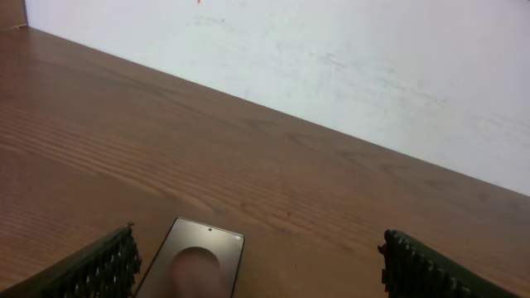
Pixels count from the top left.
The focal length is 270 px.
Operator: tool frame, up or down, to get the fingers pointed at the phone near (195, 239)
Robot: down
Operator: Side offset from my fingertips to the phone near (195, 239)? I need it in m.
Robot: 0.070 m to the left
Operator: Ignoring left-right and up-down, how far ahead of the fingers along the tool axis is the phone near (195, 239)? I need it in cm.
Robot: about 12.9 cm
